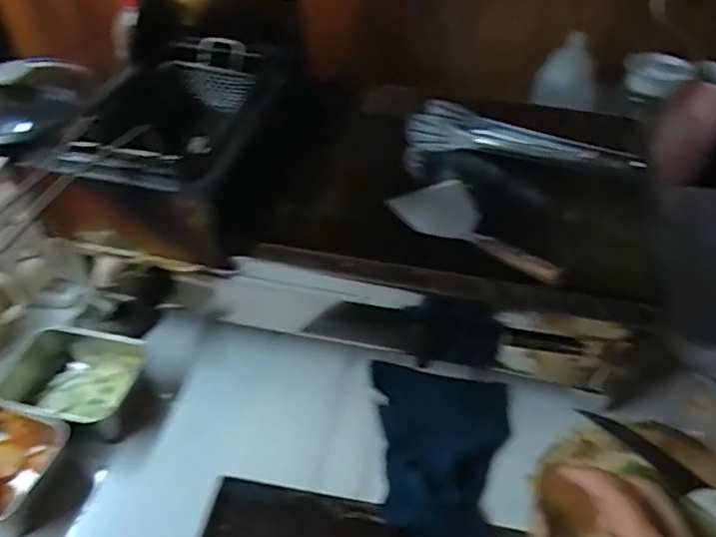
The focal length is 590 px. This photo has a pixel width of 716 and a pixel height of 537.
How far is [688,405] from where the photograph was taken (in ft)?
1.96

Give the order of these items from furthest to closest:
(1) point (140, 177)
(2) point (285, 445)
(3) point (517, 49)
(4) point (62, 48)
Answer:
(4) point (62, 48) → (3) point (517, 49) → (2) point (285, 445) → (1) point (140, 177)

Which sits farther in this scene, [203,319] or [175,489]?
[203,319]

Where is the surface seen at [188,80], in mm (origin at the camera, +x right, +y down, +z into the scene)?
(-208, -231, 719)

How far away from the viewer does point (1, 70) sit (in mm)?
765

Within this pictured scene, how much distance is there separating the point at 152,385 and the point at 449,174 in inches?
16.73

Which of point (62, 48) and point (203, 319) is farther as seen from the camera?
point (62, 48)

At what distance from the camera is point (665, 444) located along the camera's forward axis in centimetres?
56.7

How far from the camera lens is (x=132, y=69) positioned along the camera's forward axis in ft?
2.25

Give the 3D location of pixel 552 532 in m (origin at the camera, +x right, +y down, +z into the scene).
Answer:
(0.165, 0.225, 0.499)

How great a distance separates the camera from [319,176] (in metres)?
0.80

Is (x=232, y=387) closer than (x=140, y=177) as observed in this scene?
No

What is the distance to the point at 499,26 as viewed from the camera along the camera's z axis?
0.83 m

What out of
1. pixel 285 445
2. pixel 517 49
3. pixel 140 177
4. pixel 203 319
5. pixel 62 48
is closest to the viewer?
pixel 140 177

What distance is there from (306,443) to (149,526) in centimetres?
16.6

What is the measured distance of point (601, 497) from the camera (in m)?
0.30

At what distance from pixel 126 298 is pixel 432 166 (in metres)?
0.40

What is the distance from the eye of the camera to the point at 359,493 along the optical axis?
571 millimetres

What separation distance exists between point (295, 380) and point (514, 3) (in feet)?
1.94

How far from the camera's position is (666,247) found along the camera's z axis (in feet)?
1.98

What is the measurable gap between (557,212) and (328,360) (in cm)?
32.5

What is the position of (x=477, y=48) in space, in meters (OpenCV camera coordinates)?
(0.174, -0.320, 0.854)

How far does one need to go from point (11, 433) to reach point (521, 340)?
21.07 inches
